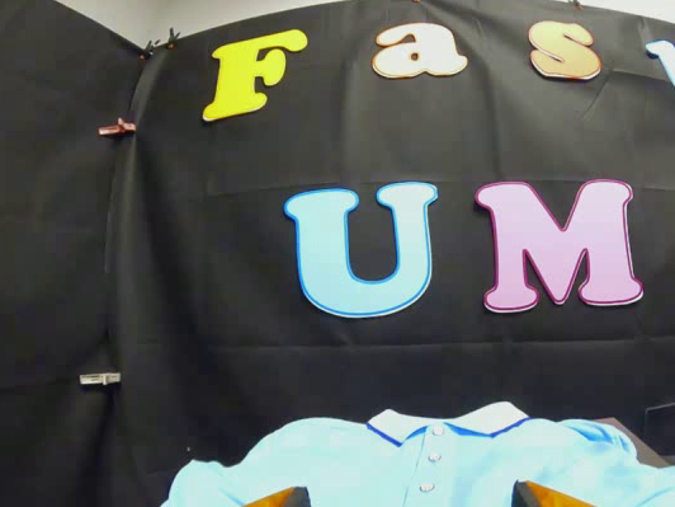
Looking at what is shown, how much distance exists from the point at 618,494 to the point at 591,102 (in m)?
1.00

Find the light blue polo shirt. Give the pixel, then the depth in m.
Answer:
(442, 501), 0.194 m

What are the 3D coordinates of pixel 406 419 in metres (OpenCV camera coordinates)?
(0.067, 0.192, 0.385)

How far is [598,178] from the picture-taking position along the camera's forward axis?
79.3cm

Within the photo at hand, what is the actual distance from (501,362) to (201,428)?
754 millimetres

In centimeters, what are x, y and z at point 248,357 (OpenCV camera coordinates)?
(-21.3, 26.6, 92.1)

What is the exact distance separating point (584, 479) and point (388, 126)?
0.89 meters

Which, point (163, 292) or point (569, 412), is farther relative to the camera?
point (163, 292)

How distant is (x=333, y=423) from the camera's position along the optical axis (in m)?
0.37

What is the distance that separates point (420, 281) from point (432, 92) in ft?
1.71

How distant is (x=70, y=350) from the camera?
85.7 centimetres

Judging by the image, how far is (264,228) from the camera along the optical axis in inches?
37.54

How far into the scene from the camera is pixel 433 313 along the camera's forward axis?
836 mm

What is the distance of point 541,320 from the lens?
30.61 inches

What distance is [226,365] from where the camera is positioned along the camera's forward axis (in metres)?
0.93

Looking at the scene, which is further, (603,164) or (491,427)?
(603,164)

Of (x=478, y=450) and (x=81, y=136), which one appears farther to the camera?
(x=81, y=136)

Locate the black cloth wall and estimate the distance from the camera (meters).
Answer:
[402, 356], 0.837 meters

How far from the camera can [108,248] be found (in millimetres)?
1008
